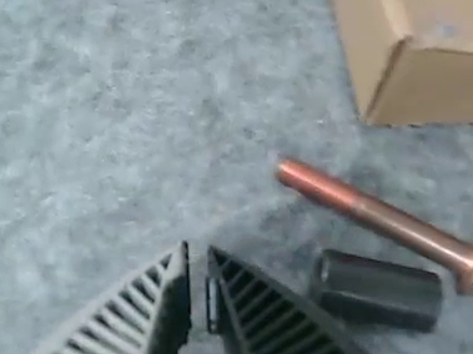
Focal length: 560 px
Q: Tapping the bolt @ column 387, row 226 on its right edge sends it which way, away from the centre or toward the centre of the image?
A: toward the centre
Q: Which side edge of the image, right or left, would the bolt @ column 387, row 226 reach if pushed sideways along the longest route out?
A: left
